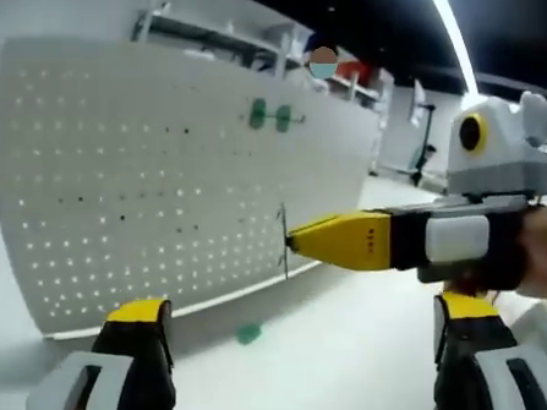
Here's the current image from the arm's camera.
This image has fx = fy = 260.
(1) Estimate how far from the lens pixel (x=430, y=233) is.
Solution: Roughly 100 millimetres.
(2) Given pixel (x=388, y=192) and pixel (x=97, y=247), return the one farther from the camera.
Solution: Pixel (x=388, y=192) is more distant.
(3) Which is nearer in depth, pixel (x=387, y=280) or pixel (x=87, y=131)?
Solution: Pixel (x=87, y=131) is nearer the lens.
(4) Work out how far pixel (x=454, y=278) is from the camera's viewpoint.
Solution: It's 115 millimetres away.
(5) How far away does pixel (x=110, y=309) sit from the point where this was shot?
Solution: 293 millimetres, roughly.
